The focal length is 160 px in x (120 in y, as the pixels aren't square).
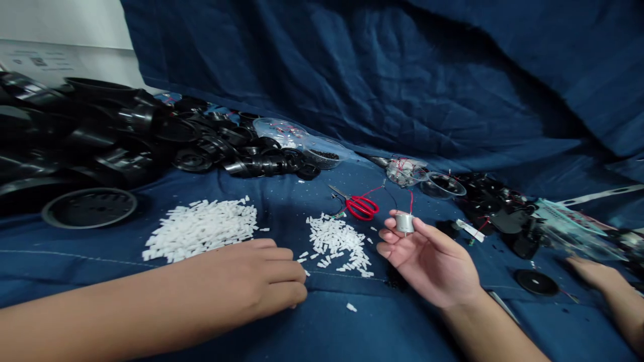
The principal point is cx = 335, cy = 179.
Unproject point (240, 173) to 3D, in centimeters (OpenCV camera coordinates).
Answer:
(-16.8, -1.3, 28.0)

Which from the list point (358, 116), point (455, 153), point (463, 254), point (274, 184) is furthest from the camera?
point (455, 153)

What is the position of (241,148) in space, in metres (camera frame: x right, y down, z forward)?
(-0.188, -0.081, 0.315)

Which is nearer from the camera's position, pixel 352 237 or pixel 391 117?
pixel 352 237

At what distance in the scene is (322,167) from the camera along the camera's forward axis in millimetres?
421

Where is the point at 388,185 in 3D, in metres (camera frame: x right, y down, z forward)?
(0.176, 0.026, 0.525)

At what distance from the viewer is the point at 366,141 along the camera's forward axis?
1.683ft

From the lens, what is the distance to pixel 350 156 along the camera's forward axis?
0.566 metres

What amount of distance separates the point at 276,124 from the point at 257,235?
1.597 feet

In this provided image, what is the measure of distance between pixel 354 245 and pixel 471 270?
155 millimetres

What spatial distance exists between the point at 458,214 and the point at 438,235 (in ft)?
1.306

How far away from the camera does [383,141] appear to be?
0.513m

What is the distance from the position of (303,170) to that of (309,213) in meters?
0.138

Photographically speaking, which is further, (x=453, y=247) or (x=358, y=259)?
(x=358, y=259)

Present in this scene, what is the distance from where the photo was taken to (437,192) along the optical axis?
1.763ft

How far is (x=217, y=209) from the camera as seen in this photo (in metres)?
0.235

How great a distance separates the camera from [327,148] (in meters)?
0.550

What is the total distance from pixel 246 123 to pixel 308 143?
7.37 inches

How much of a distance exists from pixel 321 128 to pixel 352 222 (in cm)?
35.4

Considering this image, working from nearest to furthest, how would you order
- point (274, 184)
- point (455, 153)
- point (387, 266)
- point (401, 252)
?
point (401, 252) < point (387, 266) < point (274, 184) < point (455, 153)

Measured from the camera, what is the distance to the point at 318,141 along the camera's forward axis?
0.551 metres

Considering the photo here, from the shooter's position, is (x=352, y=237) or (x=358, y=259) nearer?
(x=358, y=259)

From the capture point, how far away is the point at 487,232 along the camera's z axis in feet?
1.587
